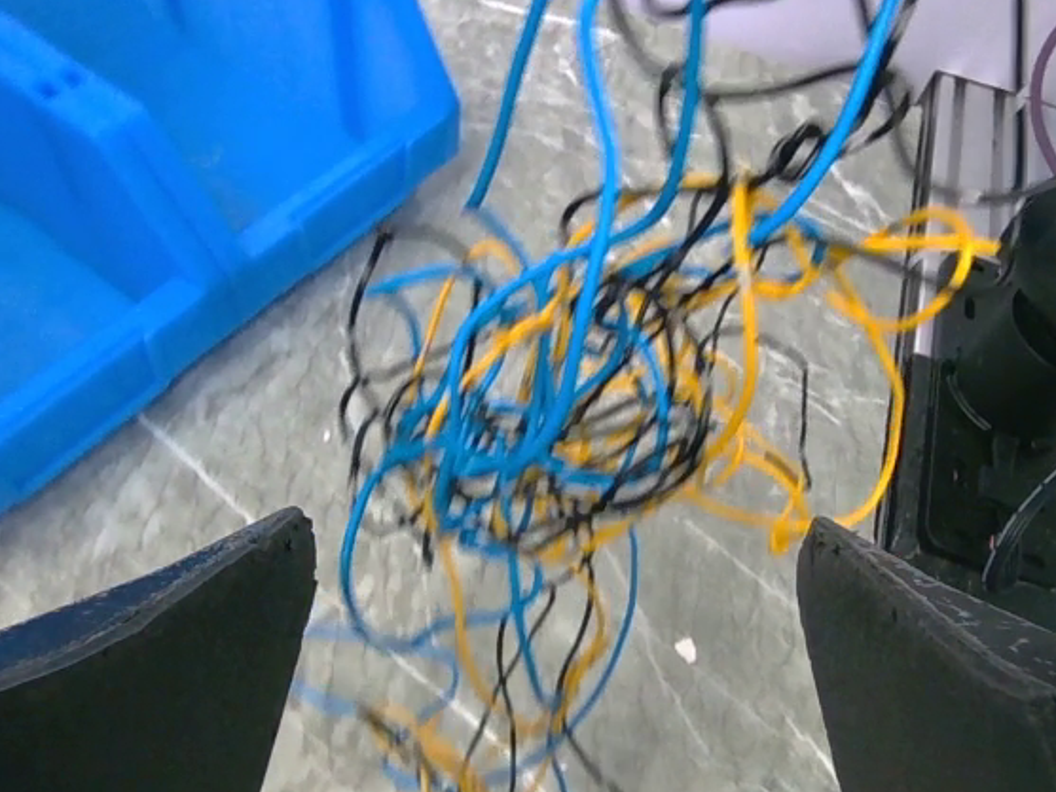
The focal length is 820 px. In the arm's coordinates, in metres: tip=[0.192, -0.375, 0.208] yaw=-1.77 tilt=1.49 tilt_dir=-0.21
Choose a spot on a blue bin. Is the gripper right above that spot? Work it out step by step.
Blue bin: pixel (97, 150)
Where the gripper would land: (505, 769)
Error right in the picture ≈ -0.164 m
Error up in the picture ≈ 0.177 m
Picture right, in the arm's axes = (cos(yaw), sin(yaw)) = (cos(-1.77), sin(-1.77)) = (-0.198, -0.980)
Picture up, in the arm's axes = (-sin(yaw), cos(yaw)) = (0.980, -0.198)
Move = error right · picture right + error up · picture up = -0.164 · (-0.198, -0.980) + 0.177 · (0.980, -0.198) = (0.206, 0.126) m
Goal = tip + move = (0.192, -0.375) + (0.206, 0.126) = (0.398, -0.249) m
Distance to move = √(0.206² + 0.126²) = 0.241 m
Lined up (within 0.02 m)? 0.241 ≥ 0.02, so no
